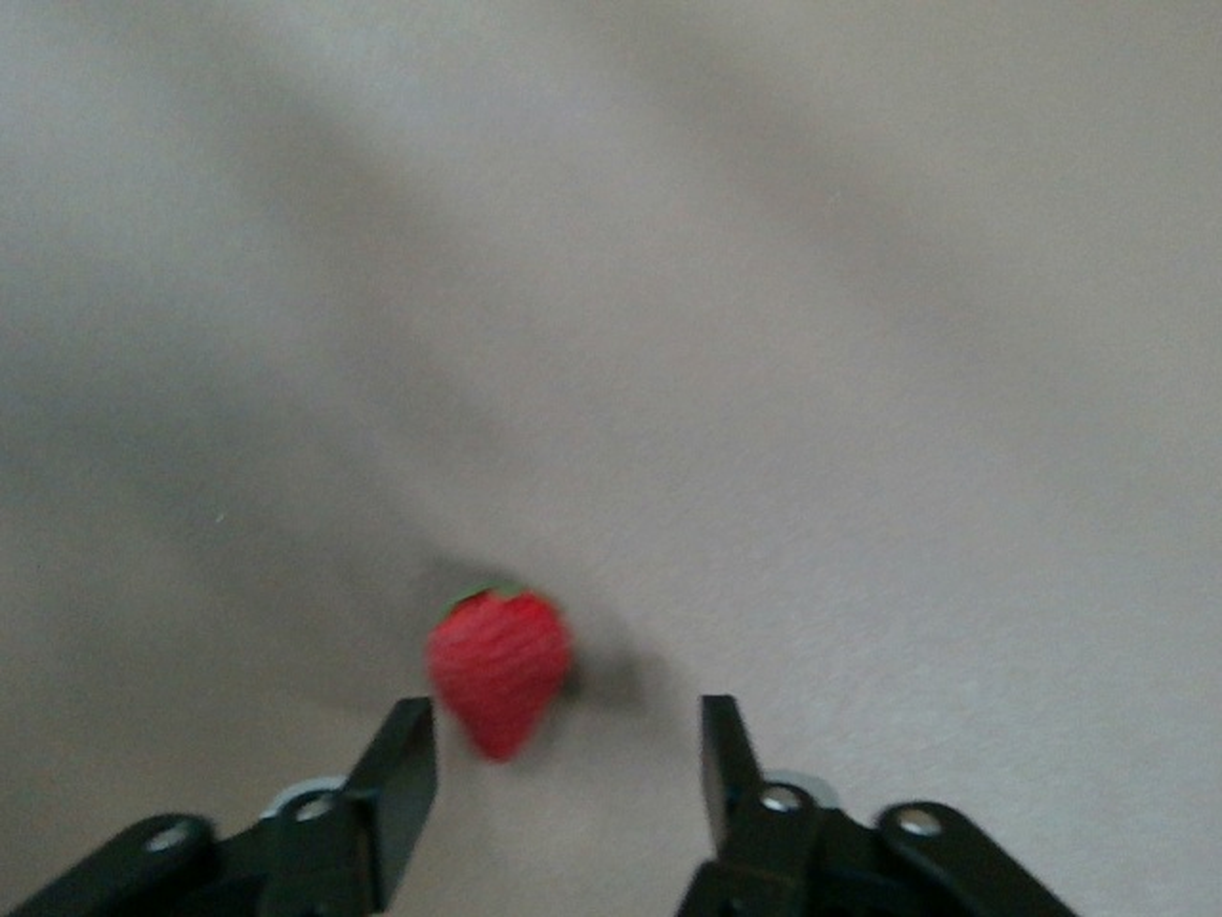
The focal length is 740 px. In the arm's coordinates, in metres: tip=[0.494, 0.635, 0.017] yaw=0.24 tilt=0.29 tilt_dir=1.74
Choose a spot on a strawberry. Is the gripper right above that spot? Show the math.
Strawberry: pixel (501, 669)
Spot straight below the gripper: (570, 717)
Offset right in the picture ≈ -0.015 m
Offset up in the picture ≈ 0.014 m
Picture right, in the arm's axes = (cos(yaw), sin(yaw)) = (cos(0.24), sin(0.24)) = (0.971, 0.238)
Picture up, in the arm's axes = (-sin(yaw), cos(yaw)) = (-0.238, 0.971)
Move = offset right × picture right + offset up × picture up = -0.015 × (0.971, 0.238) + 0.014 × (-0.238, 0.971) = (-0.018, 0.010) m
Target = tip + move = (0.494, 0.635) + (-0.018, 0.010) = (0.476, 0.645) m
Length of the move = √((-0.018)² + 0.010²) = 0.021 m
Lined up (within 0.02 m)? 0.021 ≥ 0.02, so no
